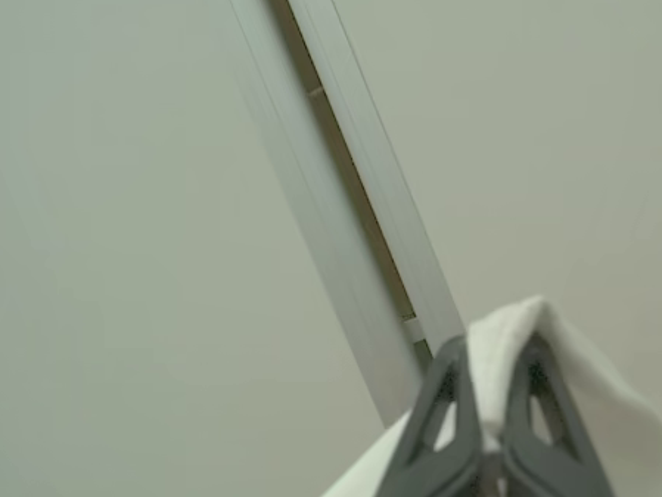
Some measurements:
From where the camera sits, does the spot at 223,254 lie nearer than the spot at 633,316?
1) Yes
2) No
2
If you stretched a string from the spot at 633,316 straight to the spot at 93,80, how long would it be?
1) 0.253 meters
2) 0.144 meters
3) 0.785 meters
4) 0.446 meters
4
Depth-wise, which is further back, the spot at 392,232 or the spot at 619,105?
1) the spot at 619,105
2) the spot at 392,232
2
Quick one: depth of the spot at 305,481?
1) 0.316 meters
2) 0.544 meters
2
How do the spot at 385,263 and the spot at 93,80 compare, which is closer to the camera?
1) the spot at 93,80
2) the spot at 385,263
2
